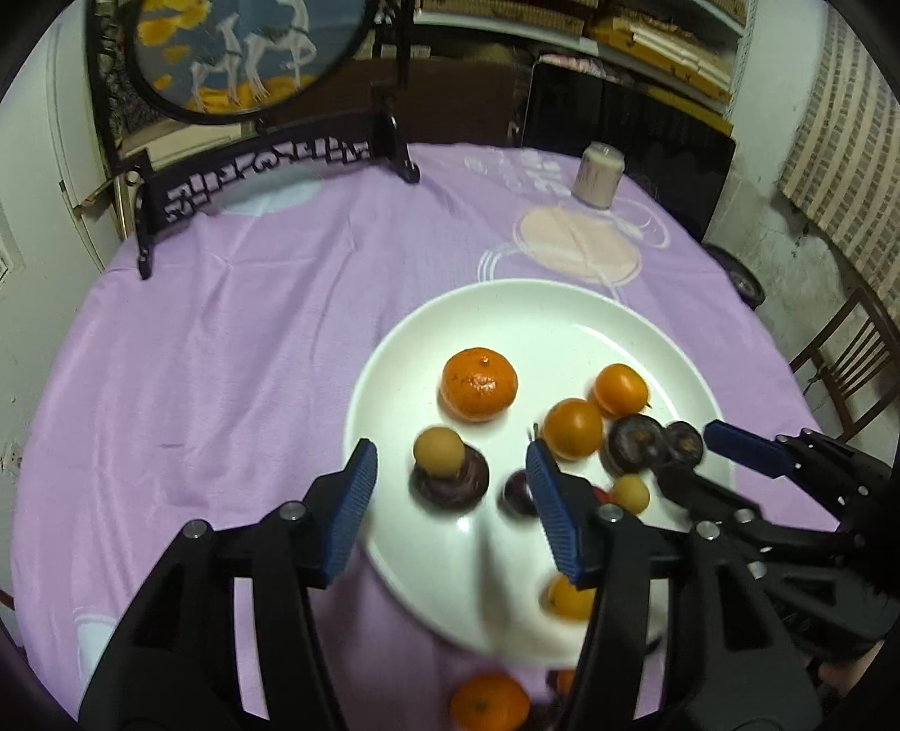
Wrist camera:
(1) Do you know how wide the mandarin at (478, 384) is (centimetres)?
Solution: 4.4 centimetres
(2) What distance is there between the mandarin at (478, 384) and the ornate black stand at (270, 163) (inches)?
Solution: 15.8 inches
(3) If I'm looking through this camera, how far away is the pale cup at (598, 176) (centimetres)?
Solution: 40.7 centimetres
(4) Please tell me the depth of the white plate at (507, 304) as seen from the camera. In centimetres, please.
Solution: 25.3 centimetres
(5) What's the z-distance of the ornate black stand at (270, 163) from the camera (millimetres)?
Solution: 355 millimetres
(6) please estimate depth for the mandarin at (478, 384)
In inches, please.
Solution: 7.4 inches
